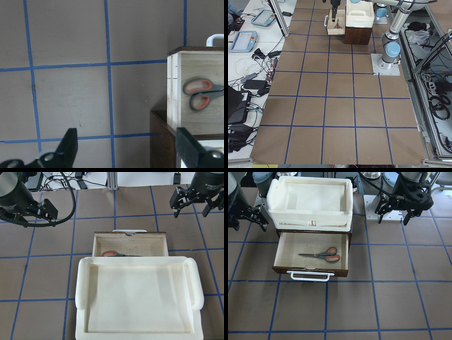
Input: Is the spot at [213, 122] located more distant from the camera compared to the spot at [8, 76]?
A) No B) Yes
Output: A) No
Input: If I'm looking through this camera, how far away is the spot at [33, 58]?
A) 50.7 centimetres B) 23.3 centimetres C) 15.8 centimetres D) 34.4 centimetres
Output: A) 50.7 centimetres
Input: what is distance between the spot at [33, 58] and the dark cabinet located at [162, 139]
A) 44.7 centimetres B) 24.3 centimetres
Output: A) 44.7 centimetres
